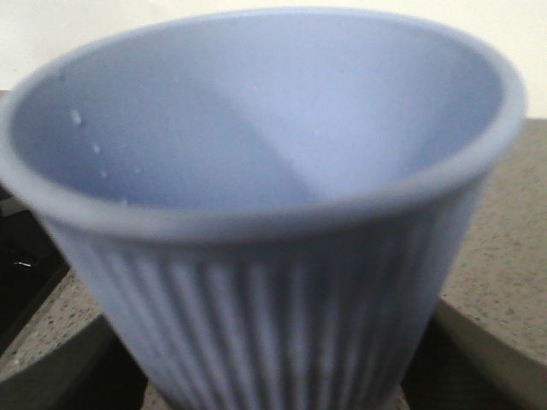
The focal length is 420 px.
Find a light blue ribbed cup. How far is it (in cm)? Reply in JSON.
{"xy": [255, 181], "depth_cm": 12.8}
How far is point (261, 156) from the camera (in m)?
0.126
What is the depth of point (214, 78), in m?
0.115
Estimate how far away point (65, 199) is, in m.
0.049
